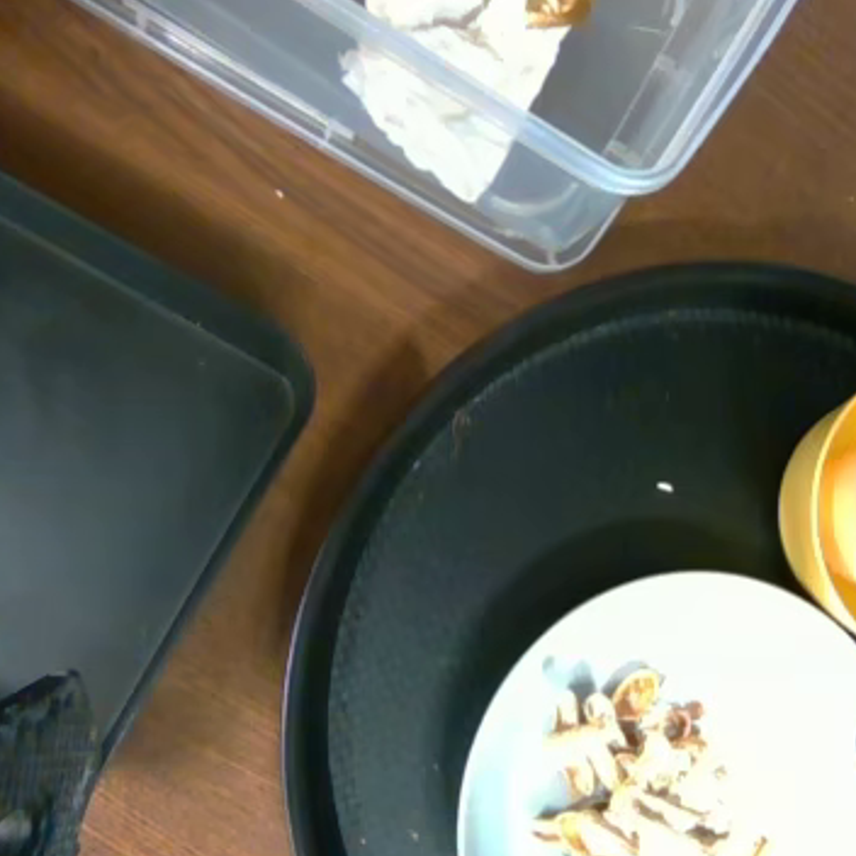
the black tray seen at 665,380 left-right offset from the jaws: Right: 0.076 m
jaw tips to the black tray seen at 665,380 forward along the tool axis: 0.239 m
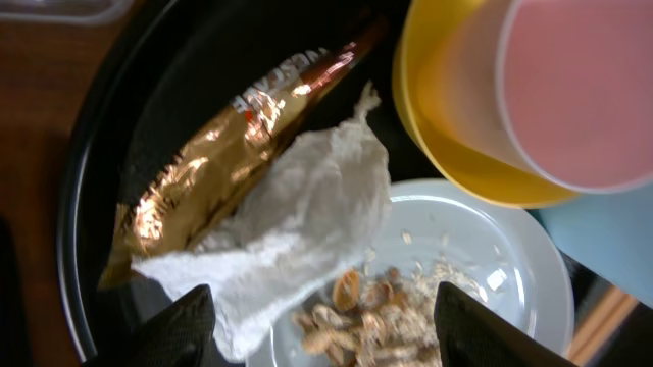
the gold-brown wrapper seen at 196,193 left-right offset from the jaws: Left: 0.059 m
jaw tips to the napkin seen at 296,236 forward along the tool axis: 0.042 m
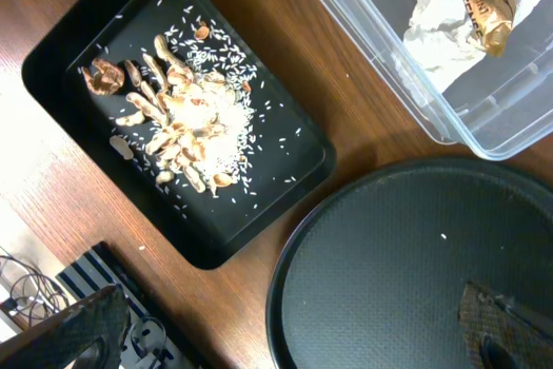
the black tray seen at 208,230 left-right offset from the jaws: Left: 0.098 m
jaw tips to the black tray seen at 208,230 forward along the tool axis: 0.246 m
